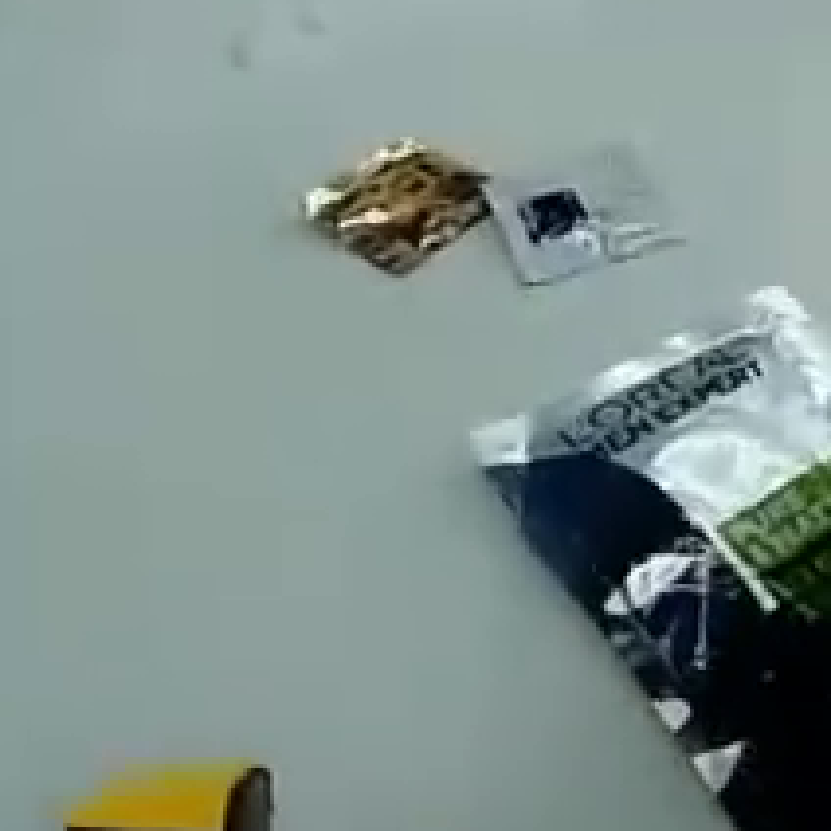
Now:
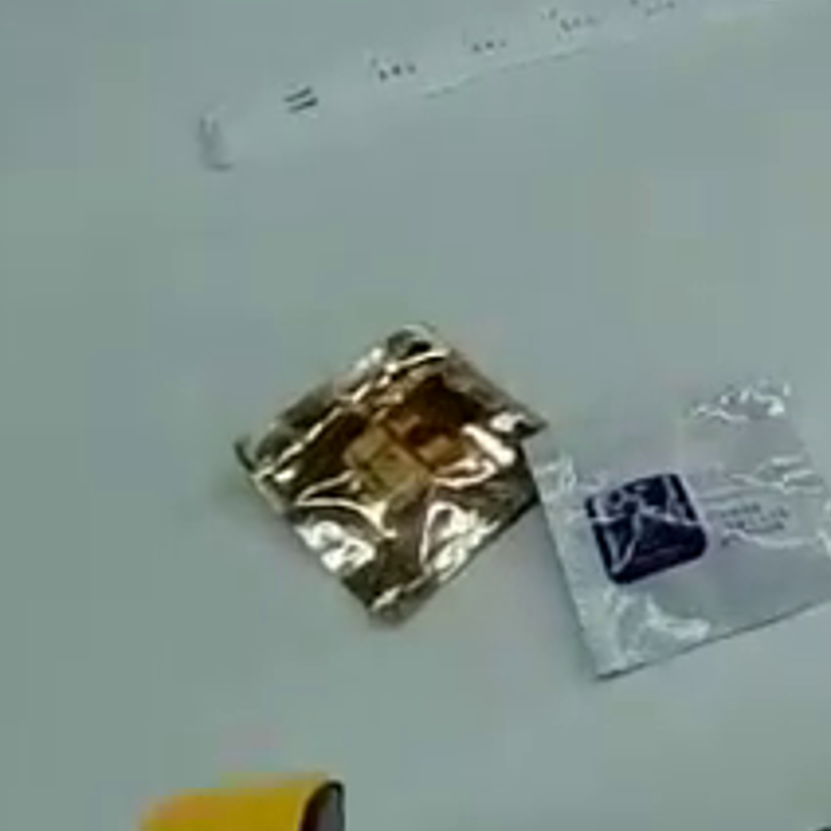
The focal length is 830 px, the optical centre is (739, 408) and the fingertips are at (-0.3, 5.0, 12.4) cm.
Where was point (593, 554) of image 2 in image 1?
[522, 230]
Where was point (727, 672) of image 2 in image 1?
[603, 281]
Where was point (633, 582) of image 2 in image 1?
[545, 238]
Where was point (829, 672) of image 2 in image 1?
[666, 277]
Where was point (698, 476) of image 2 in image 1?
[586, 192]
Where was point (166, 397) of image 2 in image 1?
[238, 190]
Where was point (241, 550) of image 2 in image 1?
[302, 255]
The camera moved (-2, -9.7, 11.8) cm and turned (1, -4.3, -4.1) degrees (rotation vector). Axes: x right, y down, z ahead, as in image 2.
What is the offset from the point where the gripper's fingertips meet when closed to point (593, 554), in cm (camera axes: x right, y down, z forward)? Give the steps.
In image 1: (522, 230)
Lens distortion: small
With the camera's turn undone = (522, 230) rotated by (-1, 4.3, 4.1) degrees = (600, 235)
Disparity in y = 235 - 554 = -319 px
Pixels from centre = 235 - 408 = -173 px
Depth = (focal length * move down - pixels from centre * move ahead) / disparity = (830 * (-9.7) - (-173) * 11.8) / (-319) = (-8051 - (-2041.4)) / (-319) = -6009.6 / (-319) = 18.8 cm
Right of the camera = (x - centre x) * depth / focal length = (593 - 739) * 18.8 / 830 = -3.3 cm
Down from the camera = (y - centre y) * depth / focal length = (554 - 408) * 18.8 / 830 = 3.3 cm
From the fingertips = (right, down, depth) - fingertips = (-3.3, 3.3, 18.8) - (-0.3, 5.0, 12.4) = (-3.0, -1.7, 6.4) cm
If I closed now, would that point be between the fingertips? no
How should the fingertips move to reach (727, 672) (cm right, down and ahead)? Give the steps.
In image 1: (603, 281)
Lens distortion: small
With the camera's turn undone = (603, 281) rotated by (-1, 4.3, 4.1) degrees = (675, 290)
Disparity in y = 290 - 672 = -382 px
Pixels from centre = 290 - 408 = -118 px
Depth = (focal length * move down - pixels from centre * move ahead) / disparity = (830 * (-9.7) - (-118) * 11.8) / (-382) = (-8051 - (-1392.4)) / (-382) = -6658.6 / (-382) = 17.4 cm
Right of the camera ≈ -0.3 cm
Down from the camera ≈ 5.7 cm
From the fingertips = (right, down, depth) - fingertips = (-0.3, 5.7, 17.4) - (-0.3, 5.0, 12.4) = (0.0, 0.7, 5.0) cm
If I closed now, would that point be between the fingertips? no
